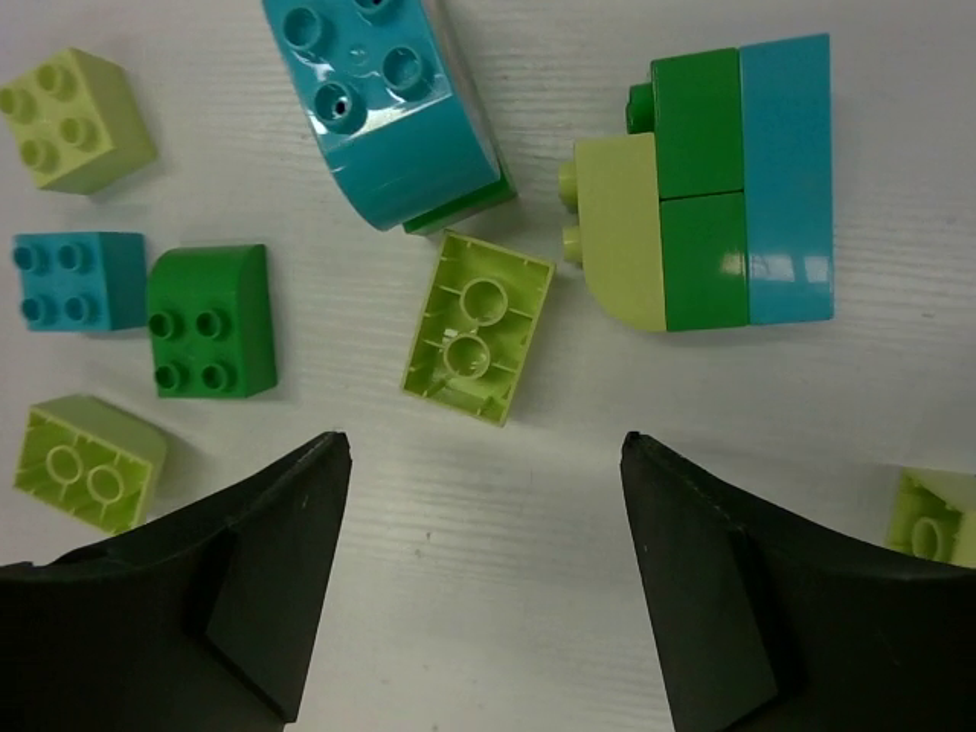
the yellow-green lego at (x=72, y=118) depth along approach from fingertips:
86 mm
the cyan lego at (x=83, y=278) depth along approach from fingertips:
60 mm
the green lego at (x=211, y=328) depth along approach from fingertips:
45 mm
